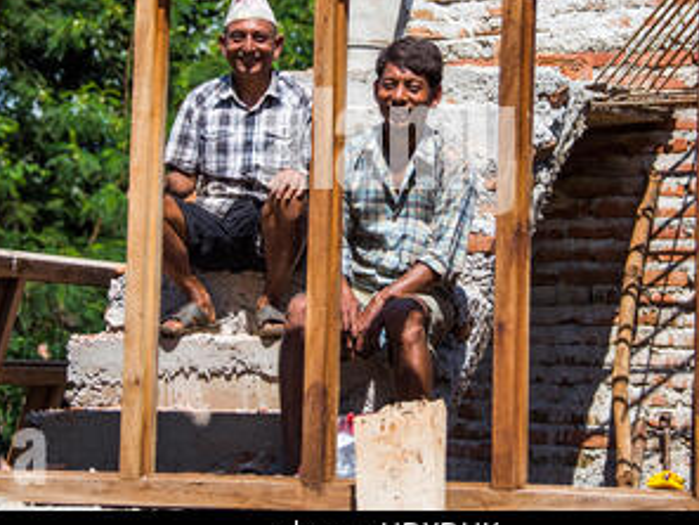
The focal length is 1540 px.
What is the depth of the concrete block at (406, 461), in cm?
376.0
